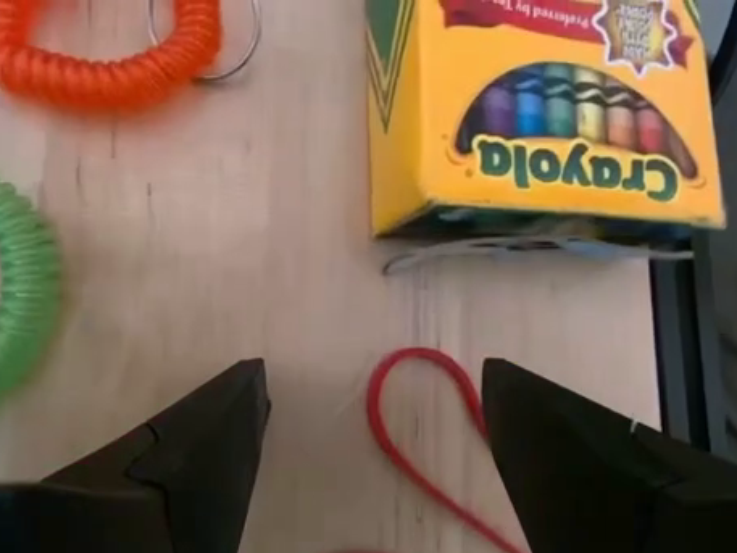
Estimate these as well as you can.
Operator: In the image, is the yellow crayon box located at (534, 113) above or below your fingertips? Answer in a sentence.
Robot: The yellow crayon box located at (534, 113) appears above the fingertips in the image.
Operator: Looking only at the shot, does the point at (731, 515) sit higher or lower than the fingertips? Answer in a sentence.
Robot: The point at (731, 515) is lower in the shot.
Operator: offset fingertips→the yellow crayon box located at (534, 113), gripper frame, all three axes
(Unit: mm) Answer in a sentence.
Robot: Relative to the gripper's fingertips, the yellow crayon box located at (534, 113) is positioned 31mm to the right, 54mm up and 14mm forward.
